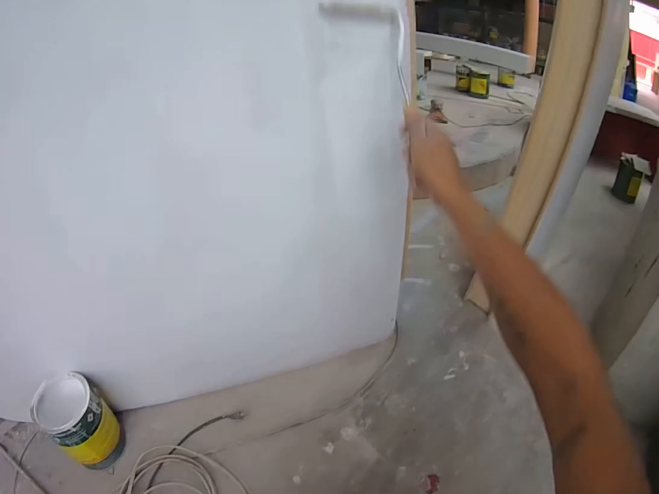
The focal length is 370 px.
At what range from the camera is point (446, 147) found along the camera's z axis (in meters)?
0.46

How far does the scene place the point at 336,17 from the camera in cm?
45.1

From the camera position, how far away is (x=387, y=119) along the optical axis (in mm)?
586

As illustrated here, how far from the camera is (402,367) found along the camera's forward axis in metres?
0.87

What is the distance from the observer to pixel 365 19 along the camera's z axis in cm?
46.4

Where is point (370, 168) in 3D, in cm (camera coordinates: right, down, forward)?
(7.4, -13.9, 65.0)

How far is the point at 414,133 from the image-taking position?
0.47 metres

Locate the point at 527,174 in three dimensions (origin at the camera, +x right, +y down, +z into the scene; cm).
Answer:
(43.9, -16.5, 72.4)

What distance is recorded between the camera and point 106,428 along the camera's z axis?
63.2 cm

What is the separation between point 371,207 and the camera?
69.9cm

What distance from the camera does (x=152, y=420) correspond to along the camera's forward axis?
2.470ft

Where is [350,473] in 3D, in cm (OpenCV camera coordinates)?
(5.4, 47.3, 67.4)
